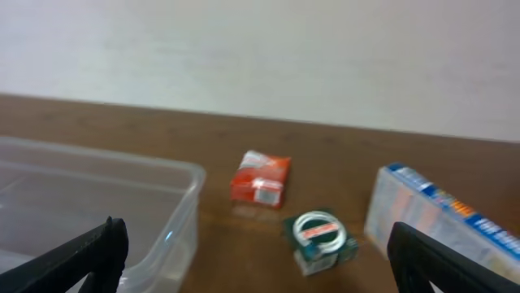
the blue box at [439, 215] sideways correction ... 15.7 cm right
the blue box at [439, 215] depth along approach from the gripper tips ... 11.1 cm
gap fingertips the red packet at [260, 178] ... 26.5 cm
